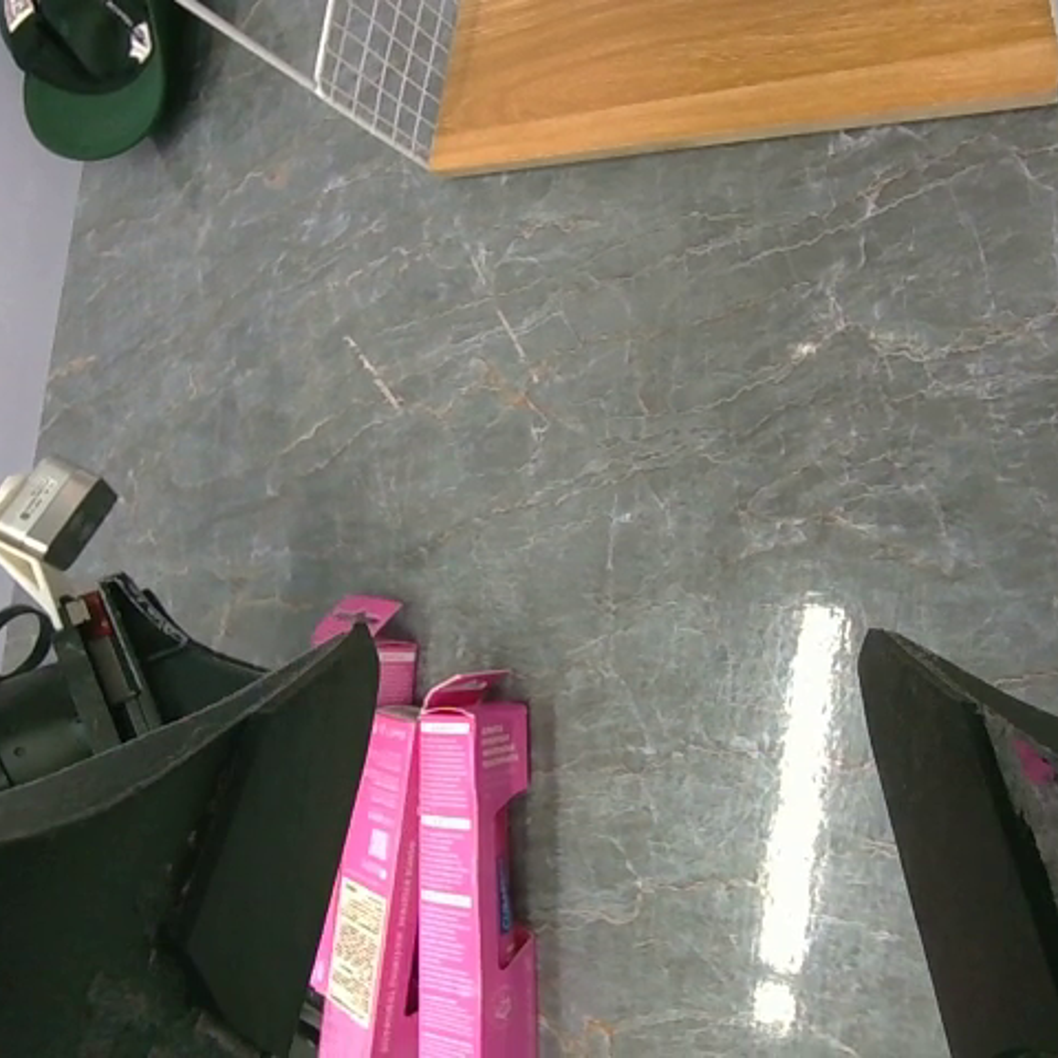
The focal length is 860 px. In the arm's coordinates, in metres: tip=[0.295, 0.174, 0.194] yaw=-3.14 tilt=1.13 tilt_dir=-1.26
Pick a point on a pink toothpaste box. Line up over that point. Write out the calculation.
Pink toothpaste box: at (479, 1001)
Where the gripper would land: (898, 663)
Offset right in the image: about -0.158 m
Offset up in the image: about -0.129 m
Image right, in the arm's axes = (cos(yaw), sin(yaw)) = (cos(-3.14), sin(-3.14)) = (-1.000, -0.002)
Image up, in the arm's axes = (-sin(yaw), cos(yaw)) = (0.002, -1.000)
Move = offset right * image right + offset up * image up = -0.158 * (-1.000, -0.002) + (-0.129) * (0.002, -1.000) = (0.158, 0.129) m
Target = tip + move = (0.295, 0.174) + (0.158, 0.129) = (0.453, 0.303) m
Distance to move = sqrt(0.158^2 + 0.129^2) = 0.204 m
Lined up before the move (within 0.02 m)? 0.204 >= 0.02, so no
